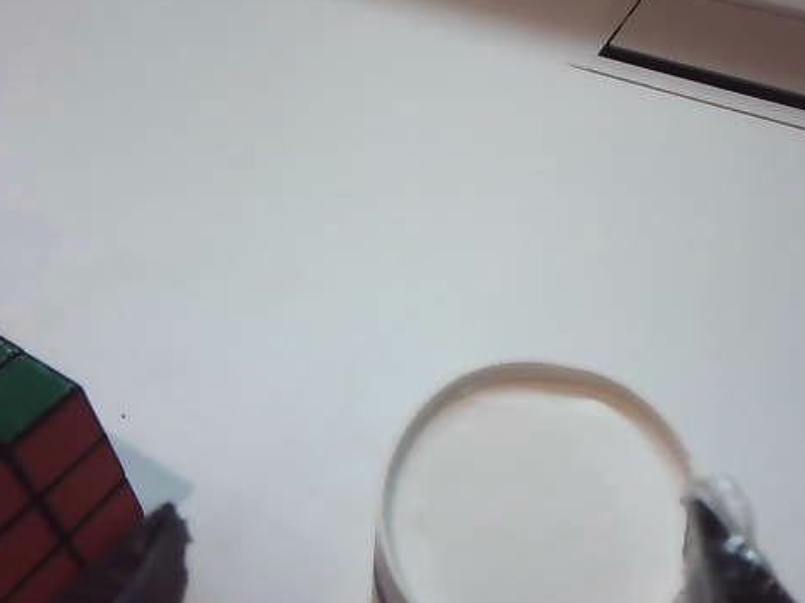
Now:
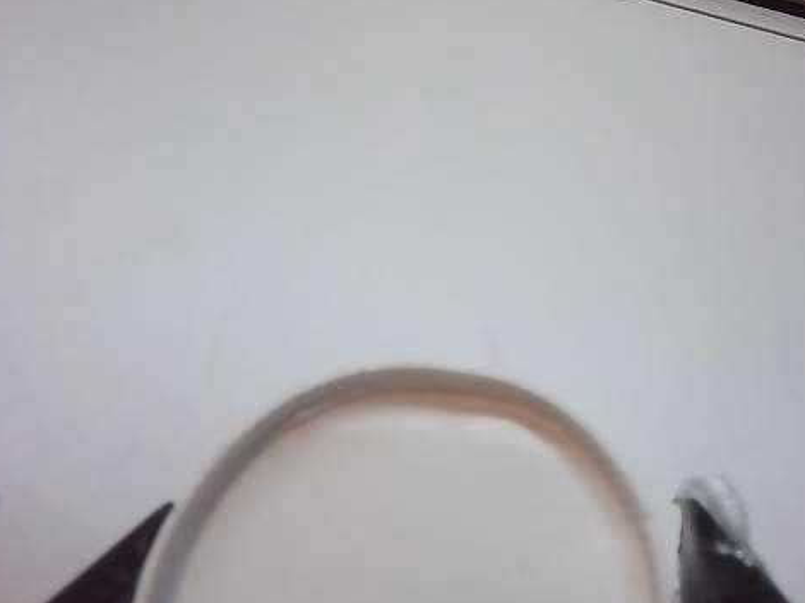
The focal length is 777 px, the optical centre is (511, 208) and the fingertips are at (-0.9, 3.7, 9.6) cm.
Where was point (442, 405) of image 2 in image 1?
[553, 389]
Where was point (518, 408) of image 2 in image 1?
[605, 393]
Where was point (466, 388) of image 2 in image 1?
[569, 378]
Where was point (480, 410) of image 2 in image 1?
[579, 394]
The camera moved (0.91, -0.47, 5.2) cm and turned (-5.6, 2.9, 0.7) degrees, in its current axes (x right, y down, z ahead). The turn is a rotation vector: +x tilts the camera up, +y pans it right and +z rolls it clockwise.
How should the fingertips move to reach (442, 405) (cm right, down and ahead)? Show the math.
Match in image 1: (553, 389)
Lens distortion: small
Without the rotation = (553, 389) rotated by (5.6, -2.9, -0.7) degrees = (515, 310)
Parallax in y = 310 − 405 = -95 px
Pixels from centre = 310 − 208 = 102 px
Depth = (focal length × move down − pixels from centre × move ahead) / parallax = (777 × (-0.47) − 102 × 5.2) / (-95) = (-365.19 − 530.4) / (-95) = -895.59 / (-95) = 9.4 cm
Right of the camera = (x − centre x) × depth / focal length = (442 − 511) × 9.4 / 777 = -0.8 cm
Down from the camera = (y − centre y) × depth / focal length = (405 − 208) × 9.4 / 777 = 2.4 cm
Offset = (right, down, depth) − fingertips = (-0.8, 2.4, 9.4) − (-0.9, 3.7, 9.6) = (0.1, -1.3, -0.2) cm
Between the fingers? maybe
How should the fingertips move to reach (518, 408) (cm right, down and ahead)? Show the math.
Match in image 1: (605, 393)
Lens distortion: small
Without the rotation = (605, 393) rotated by (5.6, -2.9, -0.7) degrees = (566, 313)
Parallax in y = 313 − 408 = -95 px
Pixels from centre = 313 − 208 = 105 px
Depth = (focal length × move down − pixels from centre × move ahead) / parallax = (777 × (-0.47) − 105 × 5.2) / (-95) = (-365.19 − 546) / (-95) = -911.19 / (-95) = 9.6 cm
Right of the camera = (x − centre x) × depth / focal length = (518 − 511) × 9.6 / 777 = 0.1 cm
Down from the camera = (y − centre y) × depth / focal length = (408 − 208) × 9.6 / 777 = 2.5 cm
Offset = (right, down, depth) − fingertips = (0.1, 2.5, 9.6) − (-0.9, 3.7, 9.6) = (1.0, -1.2, 0.0) cm
Between the fingers? maybe
